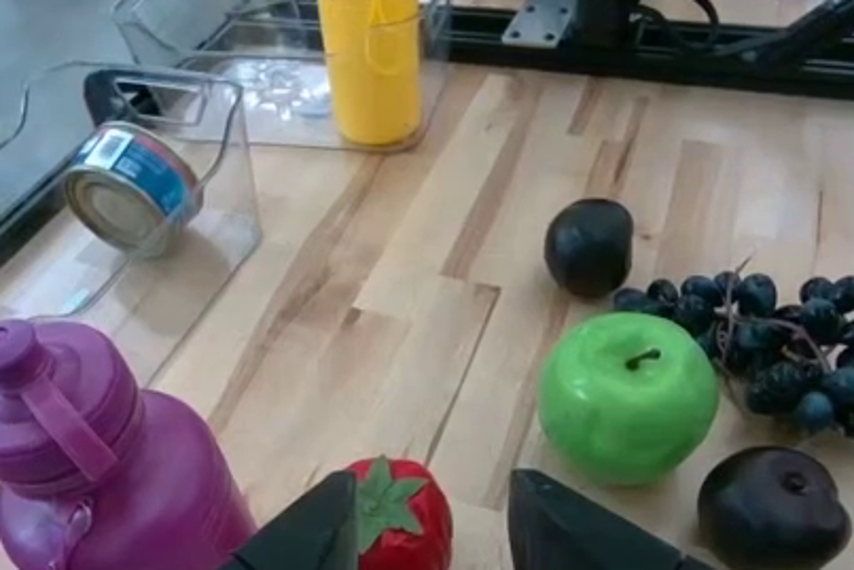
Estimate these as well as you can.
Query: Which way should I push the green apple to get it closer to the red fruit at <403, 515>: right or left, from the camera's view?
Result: left
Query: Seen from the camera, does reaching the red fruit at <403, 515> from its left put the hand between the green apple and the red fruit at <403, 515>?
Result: no
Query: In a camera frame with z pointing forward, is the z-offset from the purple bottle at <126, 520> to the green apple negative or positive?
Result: positive
